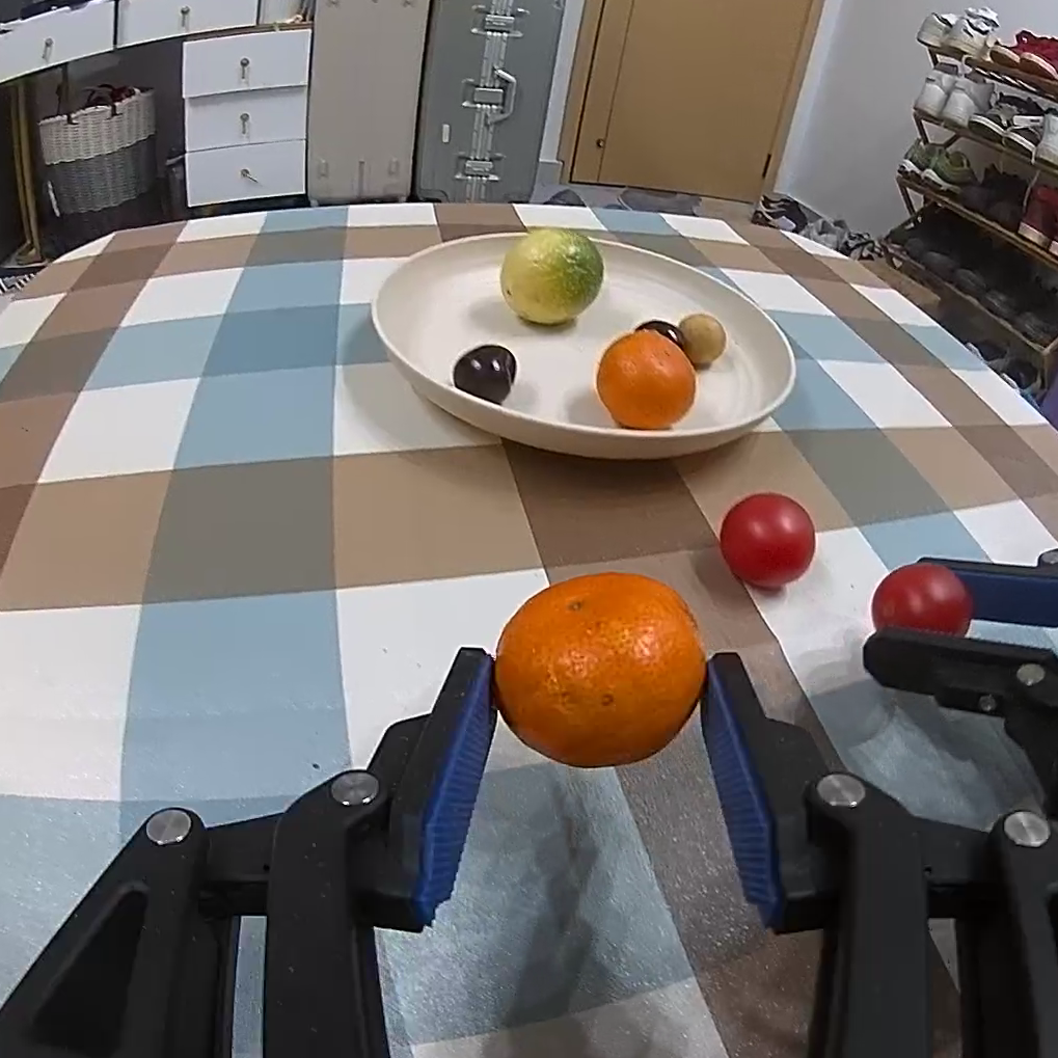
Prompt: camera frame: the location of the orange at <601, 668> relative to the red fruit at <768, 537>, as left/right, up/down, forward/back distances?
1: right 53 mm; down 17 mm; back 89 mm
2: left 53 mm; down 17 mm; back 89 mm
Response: 2

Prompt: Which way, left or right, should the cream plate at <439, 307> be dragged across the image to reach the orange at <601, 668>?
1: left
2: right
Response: 2

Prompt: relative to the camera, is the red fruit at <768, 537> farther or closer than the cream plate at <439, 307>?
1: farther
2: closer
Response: 2

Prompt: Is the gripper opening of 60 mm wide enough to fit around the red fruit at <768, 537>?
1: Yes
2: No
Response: 1

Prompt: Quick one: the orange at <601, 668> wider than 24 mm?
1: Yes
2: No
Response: 1

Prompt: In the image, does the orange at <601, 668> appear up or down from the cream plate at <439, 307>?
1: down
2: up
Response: 1

